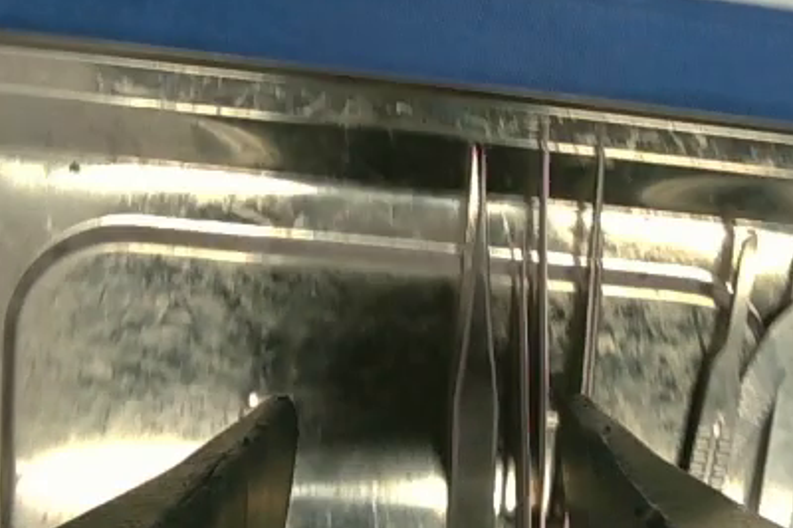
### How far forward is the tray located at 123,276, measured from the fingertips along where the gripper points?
0.029 m

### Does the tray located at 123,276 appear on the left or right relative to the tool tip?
Left

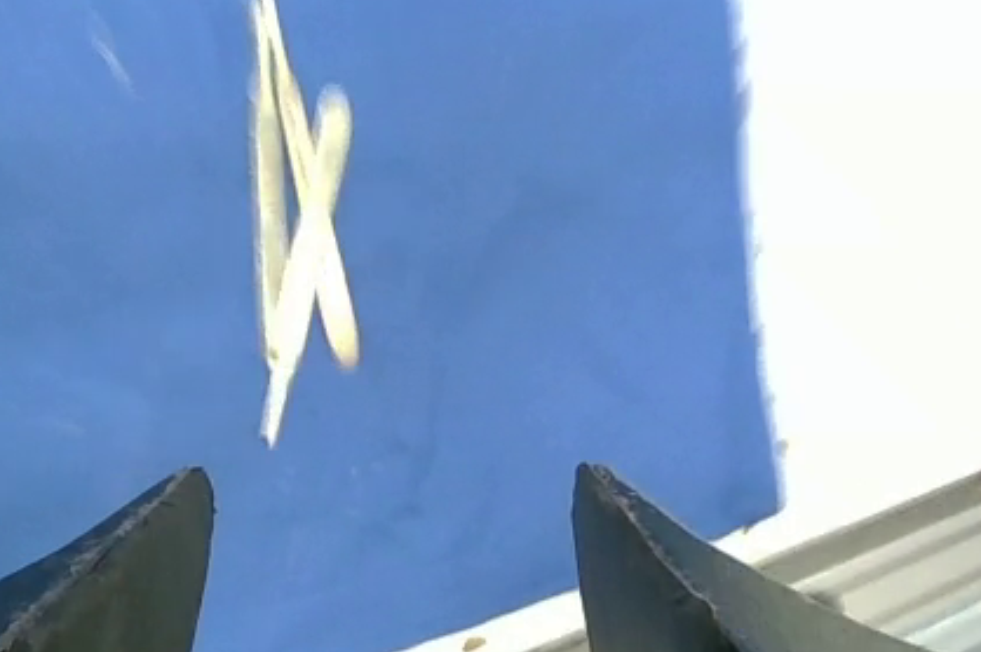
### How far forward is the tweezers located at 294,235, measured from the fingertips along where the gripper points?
0.180 m

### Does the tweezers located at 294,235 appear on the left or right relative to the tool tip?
Left

